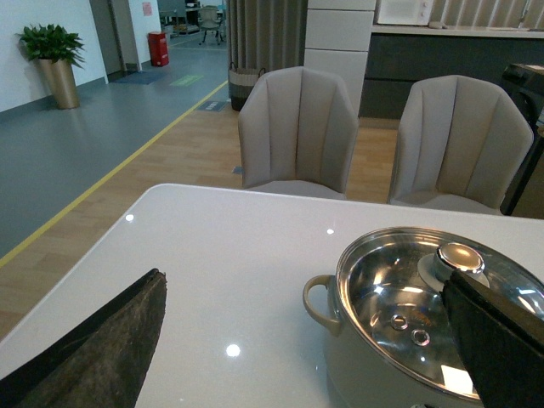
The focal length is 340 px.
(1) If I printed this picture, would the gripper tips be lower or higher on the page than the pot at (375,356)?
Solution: Higher.
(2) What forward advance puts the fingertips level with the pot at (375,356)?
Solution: Roughly 5.0 inches.
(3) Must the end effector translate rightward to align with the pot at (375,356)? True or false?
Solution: true
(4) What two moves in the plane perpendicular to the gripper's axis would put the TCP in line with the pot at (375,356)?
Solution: Right by 3.5 inches, down by 8.1 inches.
